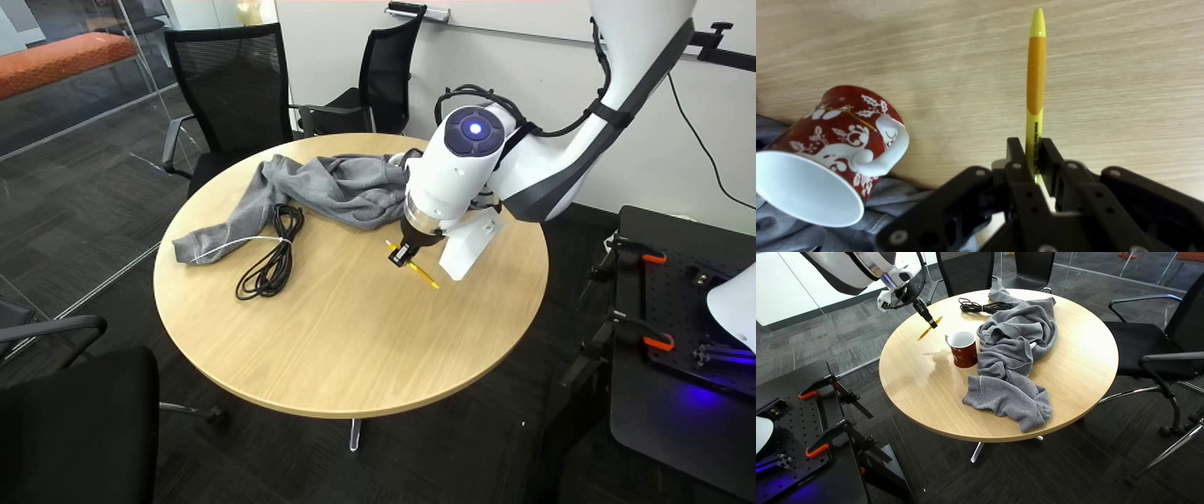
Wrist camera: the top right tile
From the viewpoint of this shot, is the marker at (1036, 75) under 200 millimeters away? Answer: yep
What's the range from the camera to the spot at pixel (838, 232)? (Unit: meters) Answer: Somewhere near 0.286 meters.
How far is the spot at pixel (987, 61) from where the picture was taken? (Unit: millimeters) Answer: 209 millimeters from the camera.
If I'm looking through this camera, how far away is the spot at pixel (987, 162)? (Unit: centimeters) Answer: 28.0 centimeters.
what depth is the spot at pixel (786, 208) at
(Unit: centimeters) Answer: The spot at pixel (786, 208) sits about 21.9 centimeters away.
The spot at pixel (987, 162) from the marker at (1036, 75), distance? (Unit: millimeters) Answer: About 154 millimeters, straight-line.
